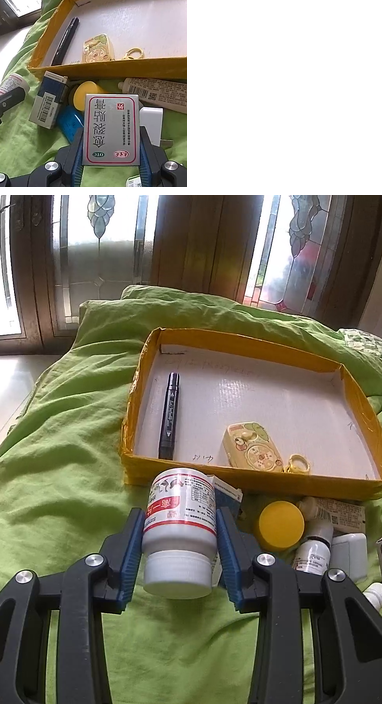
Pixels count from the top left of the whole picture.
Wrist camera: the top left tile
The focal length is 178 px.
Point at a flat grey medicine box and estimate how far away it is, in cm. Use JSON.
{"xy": [112, 129], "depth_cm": 10.3}
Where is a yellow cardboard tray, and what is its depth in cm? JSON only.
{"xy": [136, 68], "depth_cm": 20.5}
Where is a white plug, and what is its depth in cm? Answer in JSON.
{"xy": [152, 123], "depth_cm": 16.8}
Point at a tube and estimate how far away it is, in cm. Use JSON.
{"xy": [162, 91], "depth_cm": 20.5}
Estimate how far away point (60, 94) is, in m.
0.237
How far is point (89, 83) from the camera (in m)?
0.221
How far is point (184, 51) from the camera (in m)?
0.219
